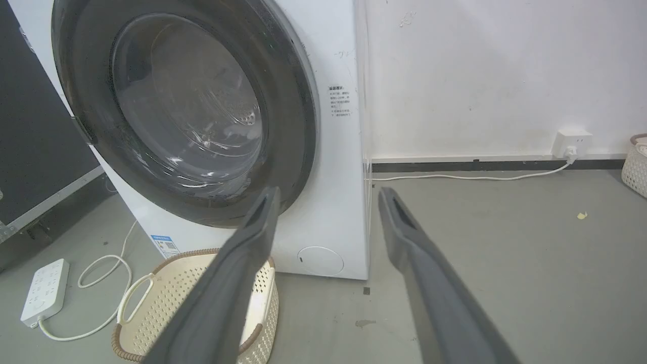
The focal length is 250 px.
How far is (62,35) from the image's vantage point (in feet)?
1.23

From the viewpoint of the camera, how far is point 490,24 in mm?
713

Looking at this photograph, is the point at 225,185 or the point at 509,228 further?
the point at 509,228

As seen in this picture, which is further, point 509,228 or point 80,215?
point 80,215

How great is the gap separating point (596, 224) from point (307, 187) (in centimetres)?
84.9

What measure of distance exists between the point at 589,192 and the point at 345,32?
0.99 meters

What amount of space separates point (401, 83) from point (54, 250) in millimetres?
1476

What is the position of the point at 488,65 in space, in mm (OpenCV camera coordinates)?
(531, -366, 769)

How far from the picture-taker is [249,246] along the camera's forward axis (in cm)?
7.7

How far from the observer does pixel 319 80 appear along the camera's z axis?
36.8cm

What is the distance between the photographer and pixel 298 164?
15.53 inches

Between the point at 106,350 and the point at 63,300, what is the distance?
1.011 ft

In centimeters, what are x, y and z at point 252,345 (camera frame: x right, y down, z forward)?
(-11.7, 28.3, 41.7)

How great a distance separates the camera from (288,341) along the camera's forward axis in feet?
1.80

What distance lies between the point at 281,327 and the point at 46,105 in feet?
3.99

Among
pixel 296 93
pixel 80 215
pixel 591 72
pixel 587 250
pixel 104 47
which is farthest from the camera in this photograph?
pixel 80 215

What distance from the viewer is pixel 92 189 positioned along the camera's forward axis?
1229 mm

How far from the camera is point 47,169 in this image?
3.012 feet

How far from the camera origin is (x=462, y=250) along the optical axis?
0.68 metres

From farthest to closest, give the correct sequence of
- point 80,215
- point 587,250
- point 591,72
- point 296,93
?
point 80,215
point 591,72
point 587,250
point 296,93

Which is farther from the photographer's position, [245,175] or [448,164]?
[448,164]

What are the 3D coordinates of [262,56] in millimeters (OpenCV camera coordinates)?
(-79, -168, 332)

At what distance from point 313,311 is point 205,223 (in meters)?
0.33
